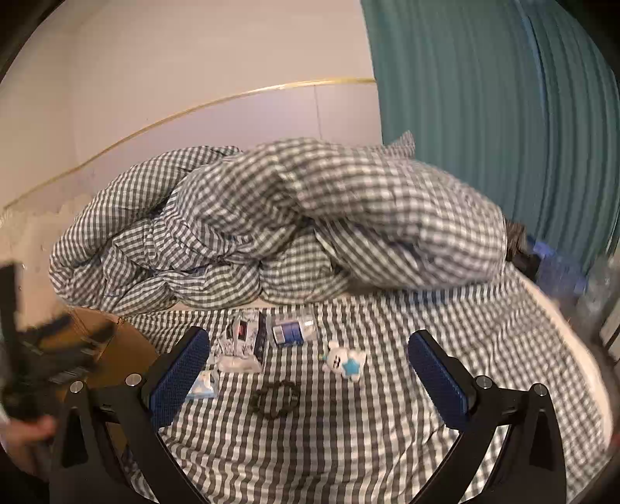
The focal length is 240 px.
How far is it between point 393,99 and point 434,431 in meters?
1.438

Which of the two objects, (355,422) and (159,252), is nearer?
(355,422)

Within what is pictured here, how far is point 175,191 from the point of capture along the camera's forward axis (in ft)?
1.679

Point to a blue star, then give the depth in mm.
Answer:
[345,363], 339 mm

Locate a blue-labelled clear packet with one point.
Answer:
[293,330]

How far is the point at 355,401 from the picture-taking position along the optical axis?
310 mm

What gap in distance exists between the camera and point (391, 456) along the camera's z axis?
22.2 centimetres

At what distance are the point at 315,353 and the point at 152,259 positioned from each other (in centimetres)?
46.5

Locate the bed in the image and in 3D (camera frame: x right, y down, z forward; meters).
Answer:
(349,446), at (0.054, 0.256, 0.253)

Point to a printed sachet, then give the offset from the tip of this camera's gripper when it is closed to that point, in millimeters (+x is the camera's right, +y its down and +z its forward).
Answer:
(242, 337), offset (-116, 96, 256)

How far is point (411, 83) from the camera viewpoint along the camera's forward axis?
1.004 m

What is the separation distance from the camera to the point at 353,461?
230 millimetres

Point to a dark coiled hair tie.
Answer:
(275, 399)

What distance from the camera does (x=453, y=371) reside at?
0.069 m

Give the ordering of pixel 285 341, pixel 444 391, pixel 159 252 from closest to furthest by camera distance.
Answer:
pixel 444 391
pixel 285 341
pixel 159 252

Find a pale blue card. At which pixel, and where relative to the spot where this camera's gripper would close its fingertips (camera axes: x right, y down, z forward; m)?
(204, 384), offset (-0.181, 0.175, 0.211)

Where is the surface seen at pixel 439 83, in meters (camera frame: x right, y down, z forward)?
(0.780, -1.063, 0.987)

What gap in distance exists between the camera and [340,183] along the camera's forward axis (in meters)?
0.324

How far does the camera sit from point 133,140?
1050 millimetres

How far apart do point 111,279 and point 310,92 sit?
120.4cm

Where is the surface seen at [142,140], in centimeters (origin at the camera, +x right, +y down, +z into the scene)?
(-102.2, -73.4, 106.1)

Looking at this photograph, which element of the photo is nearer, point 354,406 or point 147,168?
point 354,406

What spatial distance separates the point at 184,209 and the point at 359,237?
357mm
